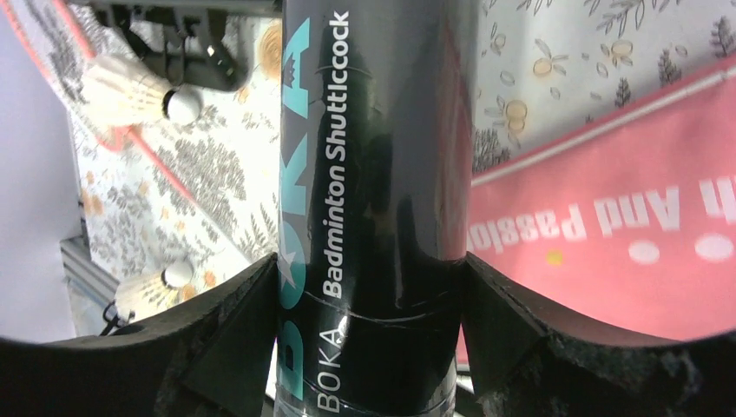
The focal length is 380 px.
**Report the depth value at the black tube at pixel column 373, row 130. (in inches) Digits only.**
4.0

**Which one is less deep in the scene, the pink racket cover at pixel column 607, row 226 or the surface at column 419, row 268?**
surface at column 419, row 268

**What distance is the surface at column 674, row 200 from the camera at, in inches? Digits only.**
6.2

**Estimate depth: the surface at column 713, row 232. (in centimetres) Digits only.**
15.4

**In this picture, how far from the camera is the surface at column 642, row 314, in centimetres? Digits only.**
17.8

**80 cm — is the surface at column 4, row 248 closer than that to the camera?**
Yes

